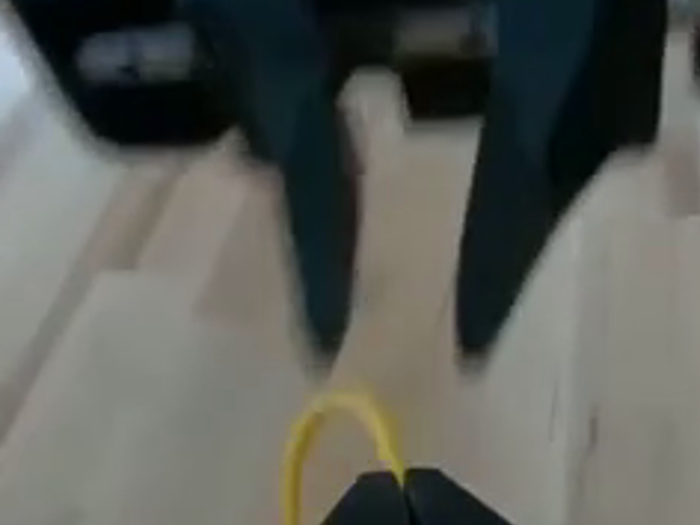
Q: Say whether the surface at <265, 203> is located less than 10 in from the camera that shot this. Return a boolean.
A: False
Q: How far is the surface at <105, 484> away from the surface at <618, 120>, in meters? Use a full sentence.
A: In the real scene, the surface at <105, 484> and the surface at <618, 120> are separated by 0.184 m, point to point.
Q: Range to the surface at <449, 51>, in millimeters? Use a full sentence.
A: In this image, the depth of the surface at <449, 51> is roughly 211 mm.
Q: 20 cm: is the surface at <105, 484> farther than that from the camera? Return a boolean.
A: True
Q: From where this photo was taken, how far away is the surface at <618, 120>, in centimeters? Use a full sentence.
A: The surface at <618, 120> appears at a camera distance of 19.8 cm.
